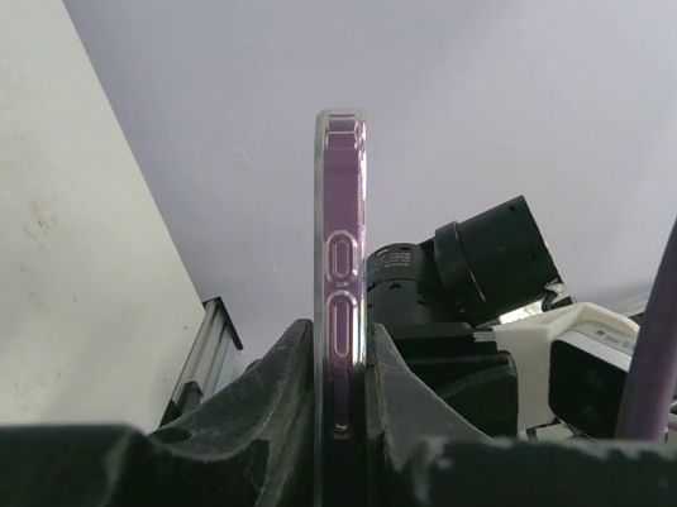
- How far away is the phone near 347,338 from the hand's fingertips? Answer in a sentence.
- Measured from the fingertips, the phone near 347,338 is 4.6 cm away.
